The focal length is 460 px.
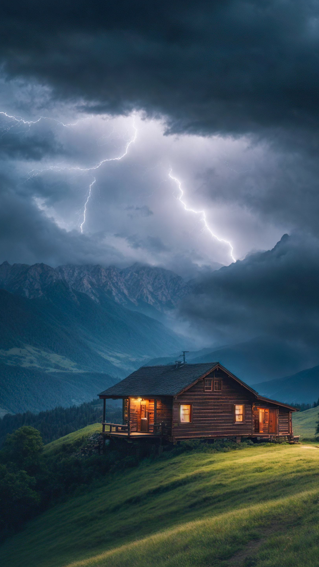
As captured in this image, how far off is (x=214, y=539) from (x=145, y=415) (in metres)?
36.6

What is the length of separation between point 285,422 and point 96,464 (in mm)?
22717

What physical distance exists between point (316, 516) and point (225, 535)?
11.7 ft

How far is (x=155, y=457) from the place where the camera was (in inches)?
1797

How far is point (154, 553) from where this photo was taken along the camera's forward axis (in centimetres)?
1778

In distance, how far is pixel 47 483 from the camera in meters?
52.8

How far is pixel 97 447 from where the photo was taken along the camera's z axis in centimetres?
5645

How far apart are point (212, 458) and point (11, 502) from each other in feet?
83.5

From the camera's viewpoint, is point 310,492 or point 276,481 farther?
point 276,481

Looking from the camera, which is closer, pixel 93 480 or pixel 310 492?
pixel 310 492

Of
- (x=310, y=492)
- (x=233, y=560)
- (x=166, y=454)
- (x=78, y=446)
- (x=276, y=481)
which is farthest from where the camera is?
(x=78, y=446)

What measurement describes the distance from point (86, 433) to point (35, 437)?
1056 centimetres

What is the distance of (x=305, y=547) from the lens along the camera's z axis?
14141 mm

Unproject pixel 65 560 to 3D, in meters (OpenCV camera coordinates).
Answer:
(-5.44, 16.23, 25.61)

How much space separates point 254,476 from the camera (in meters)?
27.2

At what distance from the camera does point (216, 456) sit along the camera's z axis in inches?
1521

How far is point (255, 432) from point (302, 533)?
3705cm

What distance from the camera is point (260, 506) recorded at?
65.4 ft

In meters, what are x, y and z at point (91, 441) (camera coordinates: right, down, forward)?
(-9.07, 21.73, 60.11)

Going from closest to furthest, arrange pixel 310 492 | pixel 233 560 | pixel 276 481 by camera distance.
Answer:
pixel 233 560 < pixel 310 492 < pixel 276 481

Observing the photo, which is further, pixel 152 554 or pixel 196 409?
pixel 196 409

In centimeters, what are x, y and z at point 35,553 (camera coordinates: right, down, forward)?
(-900, 1984, 3210)

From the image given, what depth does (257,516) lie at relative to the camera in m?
18.4
